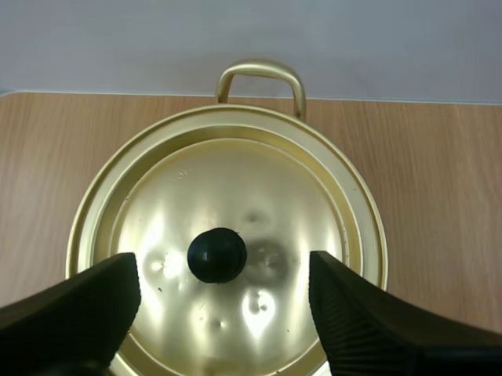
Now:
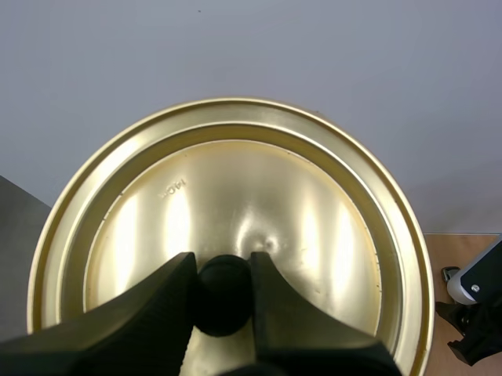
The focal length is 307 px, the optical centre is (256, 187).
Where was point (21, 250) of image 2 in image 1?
out of view
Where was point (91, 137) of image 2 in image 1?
out of view
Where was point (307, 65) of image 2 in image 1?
out of view
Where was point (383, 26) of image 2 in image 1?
out of view
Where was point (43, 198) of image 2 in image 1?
out of view
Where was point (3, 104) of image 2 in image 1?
out of view
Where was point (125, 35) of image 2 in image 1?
out of view
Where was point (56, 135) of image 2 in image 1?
out of view
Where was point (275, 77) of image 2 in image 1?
out of view
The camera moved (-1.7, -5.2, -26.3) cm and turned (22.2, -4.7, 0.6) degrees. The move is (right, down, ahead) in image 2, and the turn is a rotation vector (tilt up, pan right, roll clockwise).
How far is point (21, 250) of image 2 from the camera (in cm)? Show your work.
Same point in image 1: out of view, so can't triangulate
Estimated depth ≈ 157.0 cm
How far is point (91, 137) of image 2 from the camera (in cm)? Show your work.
Same point in image 1: out of view, so can't triangulate
Estimated depth ≈ 34.4 cm
